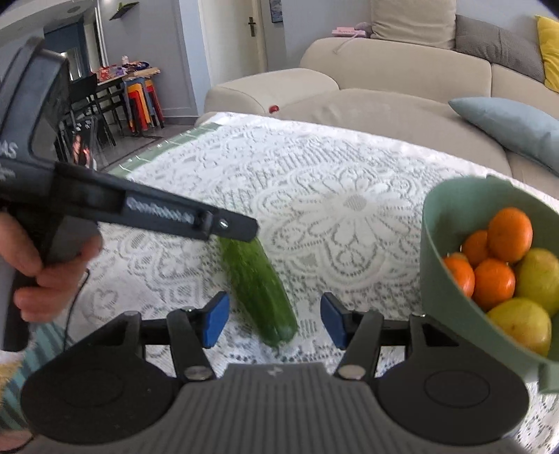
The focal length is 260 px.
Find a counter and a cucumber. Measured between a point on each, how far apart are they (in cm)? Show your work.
Counter: at (314, 168), depth: about 41.1 cm
Cucumber: at (259, 290), depth: about 19.1 cm
Offset across the image: about 16.7 cm
Depth offset = 41.1 - 19.1 = 22.0 cm
Distance = sqrt(offset across the image^2 + depth offset^2) = sqrt(16.7^2 + 22.0^2) = 27.6 cm
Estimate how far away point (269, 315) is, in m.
0.179
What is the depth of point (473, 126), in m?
0.561
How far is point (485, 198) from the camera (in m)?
0.200
